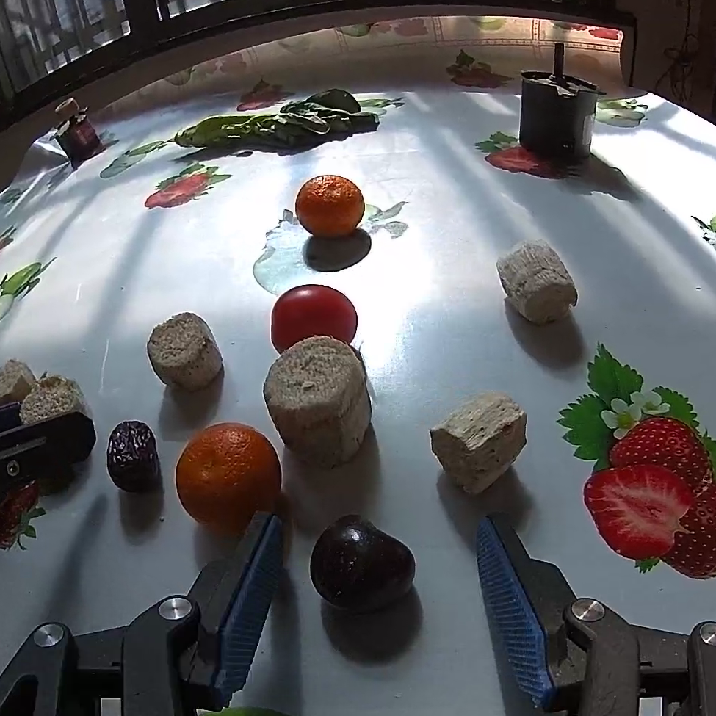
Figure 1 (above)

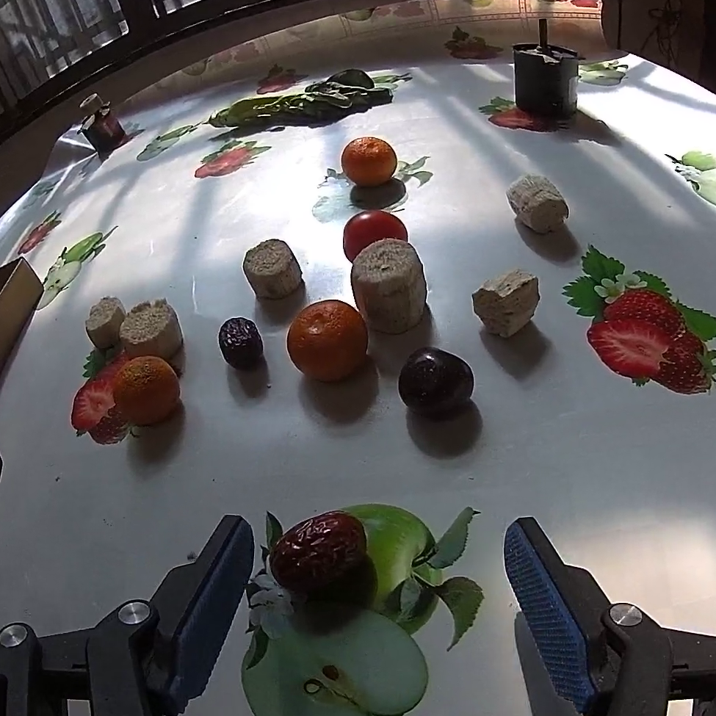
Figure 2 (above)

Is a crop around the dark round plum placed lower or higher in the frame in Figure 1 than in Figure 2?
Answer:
lower
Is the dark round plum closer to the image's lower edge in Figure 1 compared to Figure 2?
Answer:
yes
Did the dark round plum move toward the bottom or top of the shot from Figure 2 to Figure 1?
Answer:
bottom
